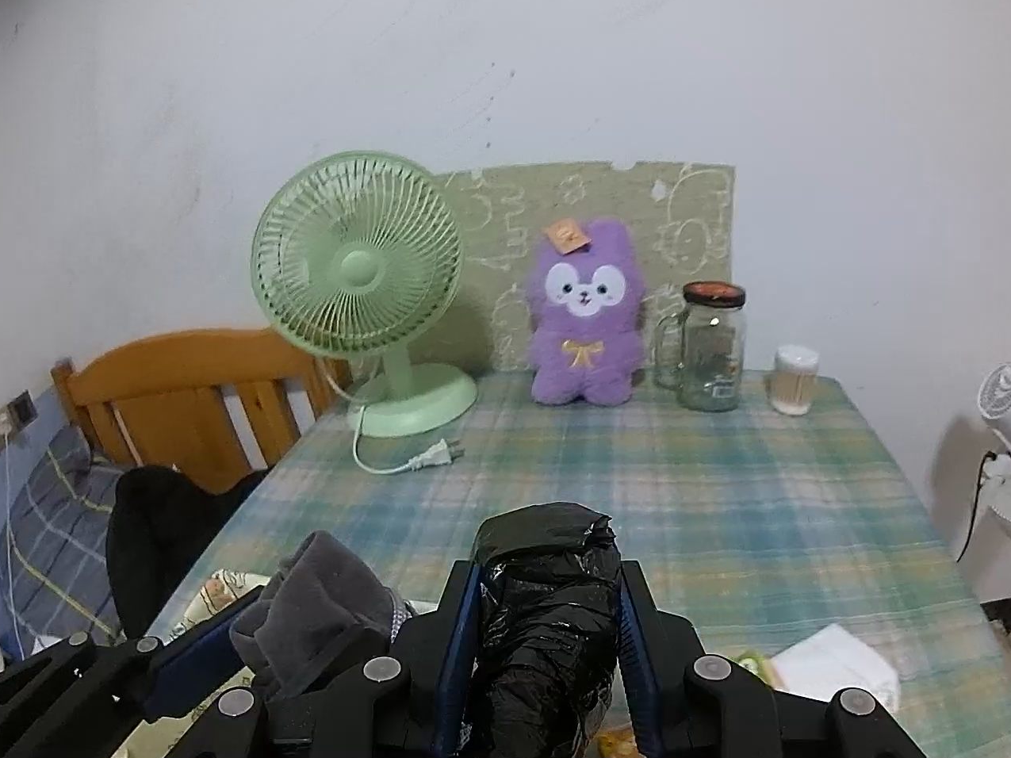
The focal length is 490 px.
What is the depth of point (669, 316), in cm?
60.9
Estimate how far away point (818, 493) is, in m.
0.409
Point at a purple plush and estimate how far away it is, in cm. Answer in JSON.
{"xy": [587, 316], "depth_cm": 52.9}
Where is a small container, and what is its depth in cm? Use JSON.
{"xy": [793, 381], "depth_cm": 50.9}
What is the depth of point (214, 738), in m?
0.054
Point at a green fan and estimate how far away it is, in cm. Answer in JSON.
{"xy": [367, 304], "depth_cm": 43.1}
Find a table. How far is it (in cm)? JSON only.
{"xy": [708, 479], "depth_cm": 44.4}
